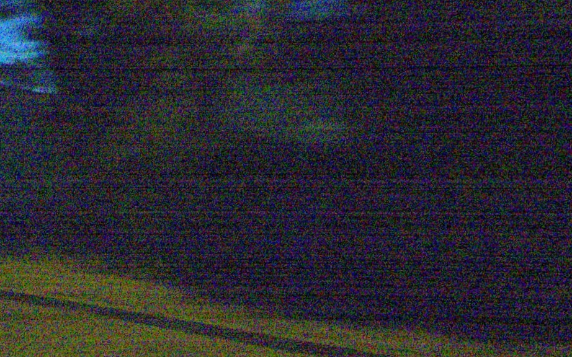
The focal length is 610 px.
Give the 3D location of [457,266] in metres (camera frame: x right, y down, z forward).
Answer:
(1.61, 0.81, 6.28)

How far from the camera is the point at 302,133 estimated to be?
30.3 feet

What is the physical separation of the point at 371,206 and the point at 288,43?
2.14 metres

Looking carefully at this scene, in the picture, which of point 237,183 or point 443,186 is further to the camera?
point 237,183

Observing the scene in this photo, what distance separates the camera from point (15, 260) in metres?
8.71

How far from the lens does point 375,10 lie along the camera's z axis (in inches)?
235

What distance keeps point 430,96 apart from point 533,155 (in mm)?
1218

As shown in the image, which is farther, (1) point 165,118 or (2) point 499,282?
(1) point 165,118

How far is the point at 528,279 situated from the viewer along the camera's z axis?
5894 millimetres

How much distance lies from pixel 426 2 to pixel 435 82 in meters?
0.72

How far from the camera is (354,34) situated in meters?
6.96

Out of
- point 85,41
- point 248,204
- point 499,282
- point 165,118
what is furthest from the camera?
point 85,41

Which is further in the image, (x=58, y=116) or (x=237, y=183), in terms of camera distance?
(x=58, y=116)

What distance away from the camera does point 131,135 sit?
28.6ft

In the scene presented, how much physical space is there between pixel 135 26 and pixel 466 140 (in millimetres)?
5075

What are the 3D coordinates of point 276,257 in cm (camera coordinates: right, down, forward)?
(-14, 92, 749)

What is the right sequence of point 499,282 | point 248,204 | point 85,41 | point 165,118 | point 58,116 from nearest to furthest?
point 499,282 < point 248,204 < point 165,118 < point 58,116 < point 85,41

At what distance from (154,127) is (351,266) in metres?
3.34

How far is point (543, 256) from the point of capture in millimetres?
5862

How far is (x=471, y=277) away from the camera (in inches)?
238

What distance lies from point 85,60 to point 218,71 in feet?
8.29

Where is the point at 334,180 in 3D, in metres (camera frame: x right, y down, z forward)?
(0.50, 0.01, 6.84)

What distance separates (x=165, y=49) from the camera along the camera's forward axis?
9400mm
